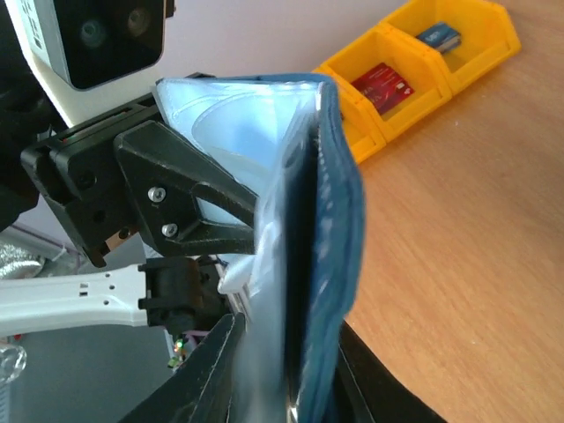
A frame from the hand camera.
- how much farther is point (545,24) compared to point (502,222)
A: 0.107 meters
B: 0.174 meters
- A
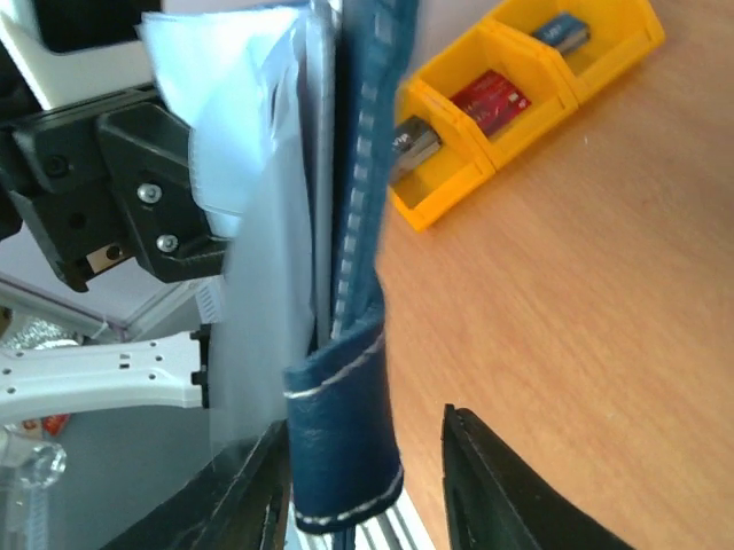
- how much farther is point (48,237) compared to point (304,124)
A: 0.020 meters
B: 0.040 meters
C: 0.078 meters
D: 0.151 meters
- C
